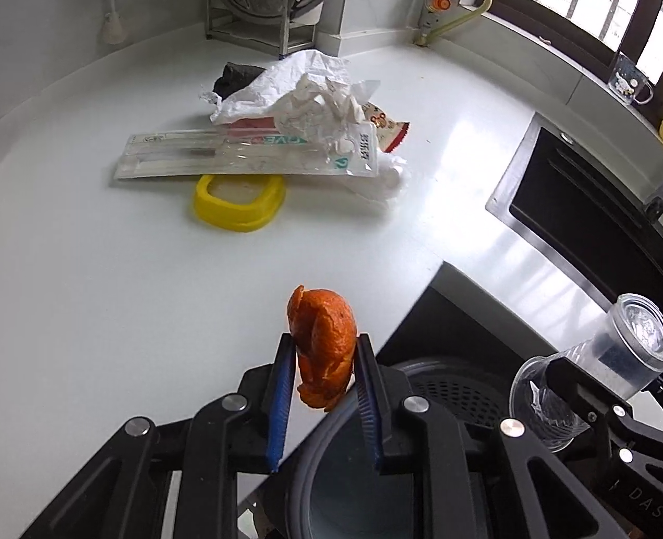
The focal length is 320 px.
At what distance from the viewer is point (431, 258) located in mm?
248

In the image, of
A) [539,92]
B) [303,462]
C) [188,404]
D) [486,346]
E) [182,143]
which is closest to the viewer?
[188,404]

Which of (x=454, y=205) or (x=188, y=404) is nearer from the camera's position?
(x=188, y=404)

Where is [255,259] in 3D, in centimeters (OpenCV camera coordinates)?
(-5.4, -0.7, 22.3)

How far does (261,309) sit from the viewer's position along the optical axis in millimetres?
203

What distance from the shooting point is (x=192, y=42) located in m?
0.459

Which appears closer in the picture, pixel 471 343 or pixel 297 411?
pixel 297 411

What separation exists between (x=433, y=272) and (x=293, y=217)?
118 mm

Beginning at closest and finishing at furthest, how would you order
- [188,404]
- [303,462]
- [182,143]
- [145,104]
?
[188,404] < [303,462] < [182,143] < [145,104]

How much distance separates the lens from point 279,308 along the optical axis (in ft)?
0.674

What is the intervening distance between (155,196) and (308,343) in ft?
0.706

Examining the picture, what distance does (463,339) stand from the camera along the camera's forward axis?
0.302 metres

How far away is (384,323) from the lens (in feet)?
0.693

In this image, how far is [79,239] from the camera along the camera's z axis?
0.206m

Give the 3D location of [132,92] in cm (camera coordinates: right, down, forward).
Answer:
(-28.5, -25.4, 34.1)

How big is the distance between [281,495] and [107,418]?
0.145 m

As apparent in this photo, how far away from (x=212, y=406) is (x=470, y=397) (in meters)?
0.313

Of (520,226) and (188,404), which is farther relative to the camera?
(520,226)

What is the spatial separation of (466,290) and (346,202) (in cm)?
12.6

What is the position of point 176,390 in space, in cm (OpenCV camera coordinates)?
(-9.2, 7.3, 16.5)

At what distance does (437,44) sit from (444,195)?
22.05 inches

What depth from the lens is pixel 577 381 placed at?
0.110m

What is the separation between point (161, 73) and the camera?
37.6 centimetres
